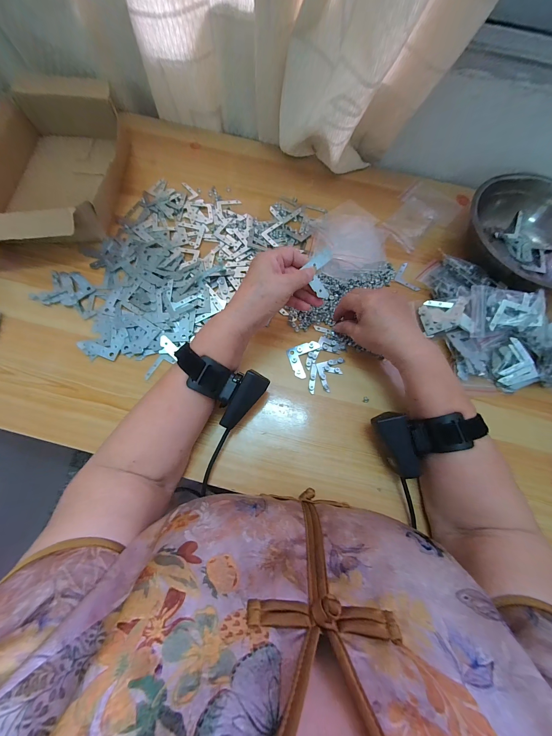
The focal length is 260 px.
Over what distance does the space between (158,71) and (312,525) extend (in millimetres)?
708

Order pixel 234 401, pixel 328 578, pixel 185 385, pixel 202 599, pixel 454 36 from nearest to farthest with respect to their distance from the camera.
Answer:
pixel 202 599 → pixel 328 578 → pixel 185 385 → pixel 234 401 → pixel 454 36

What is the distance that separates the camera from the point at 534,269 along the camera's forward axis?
1.432 ft

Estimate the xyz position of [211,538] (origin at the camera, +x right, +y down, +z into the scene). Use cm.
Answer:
(-4.4, 11.6, 17.8)

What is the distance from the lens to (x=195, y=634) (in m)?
0.134

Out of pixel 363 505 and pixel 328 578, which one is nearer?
pixel 328 578

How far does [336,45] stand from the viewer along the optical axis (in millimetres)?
346

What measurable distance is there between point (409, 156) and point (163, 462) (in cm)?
65.2

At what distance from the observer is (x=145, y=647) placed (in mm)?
122

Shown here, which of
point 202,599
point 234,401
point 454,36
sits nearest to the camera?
point 202,599

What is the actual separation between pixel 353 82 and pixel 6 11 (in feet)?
1.886

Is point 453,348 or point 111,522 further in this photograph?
point 453,348

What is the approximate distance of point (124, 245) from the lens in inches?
16.27

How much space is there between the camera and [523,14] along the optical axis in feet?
1.287

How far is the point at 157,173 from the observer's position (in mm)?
479

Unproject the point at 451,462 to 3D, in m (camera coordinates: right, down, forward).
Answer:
(0.182, 0.098, 0.271)

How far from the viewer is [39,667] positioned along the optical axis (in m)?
0.111

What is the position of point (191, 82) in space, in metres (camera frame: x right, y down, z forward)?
(-0.145, -0.491, 0.451)

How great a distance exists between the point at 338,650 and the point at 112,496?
19.5cm

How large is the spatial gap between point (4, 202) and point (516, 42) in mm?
808

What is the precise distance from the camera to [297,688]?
11.8cm

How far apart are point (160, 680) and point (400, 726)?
10.6cm

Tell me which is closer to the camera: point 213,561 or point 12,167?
point 213,561
